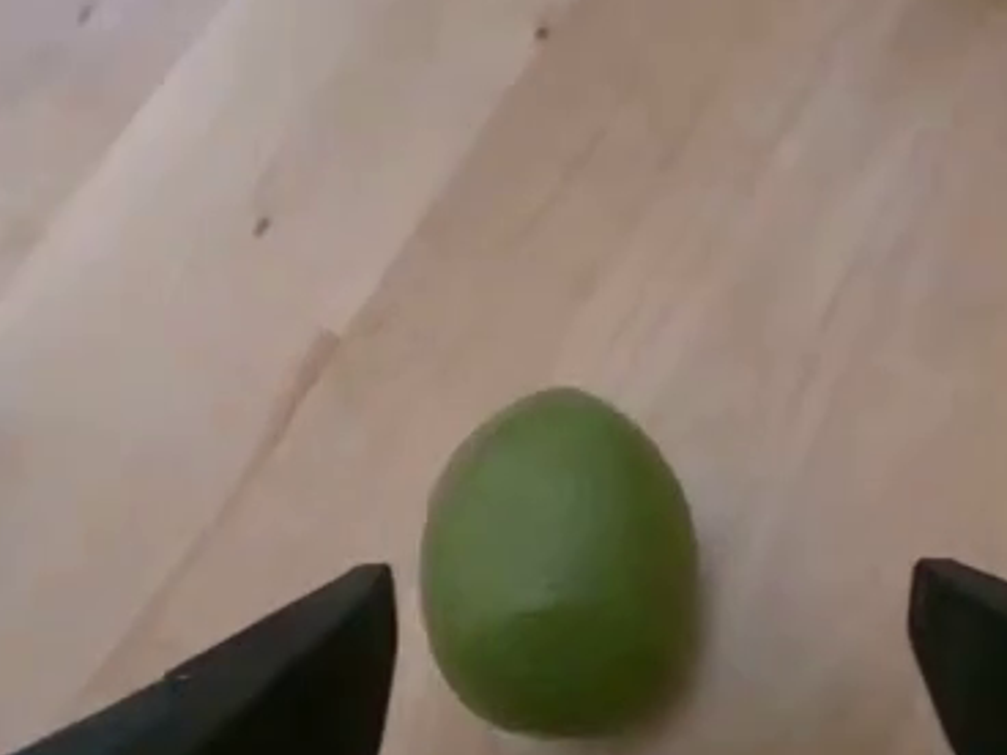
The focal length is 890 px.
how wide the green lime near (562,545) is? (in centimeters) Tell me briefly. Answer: Width-wise, the green lime near (562,545) comes in at 4.5 cm.
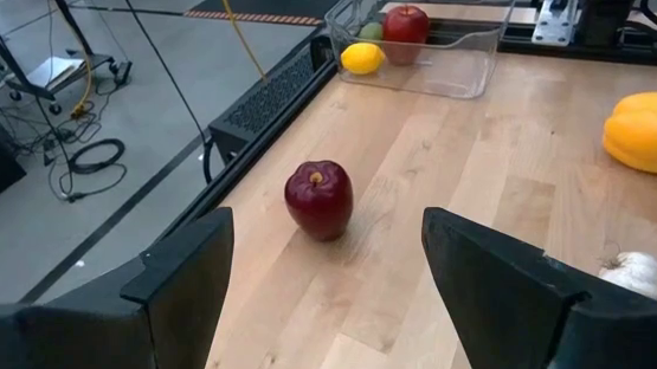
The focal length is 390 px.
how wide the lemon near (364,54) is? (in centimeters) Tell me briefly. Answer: Width-wise, the lemon near (364,54) comes in at 4.7 cm.
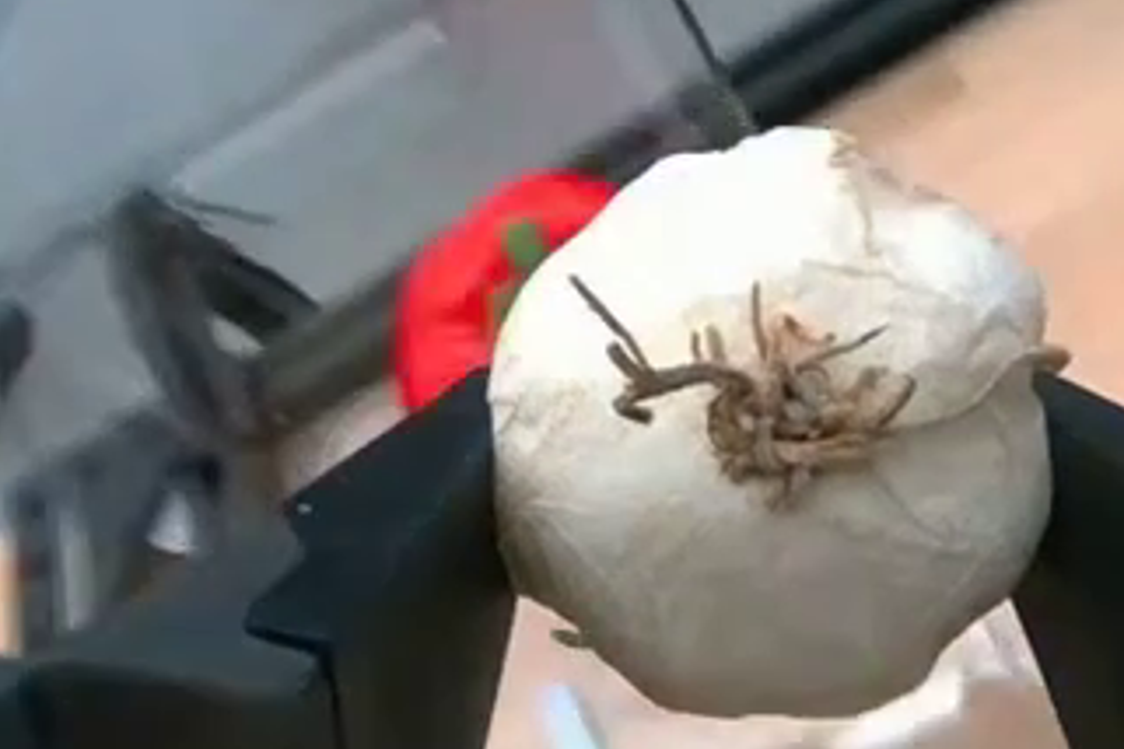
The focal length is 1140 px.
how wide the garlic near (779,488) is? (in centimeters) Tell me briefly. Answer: Width-wise, the garlic near (779,488) comes in at 4.4 cm.
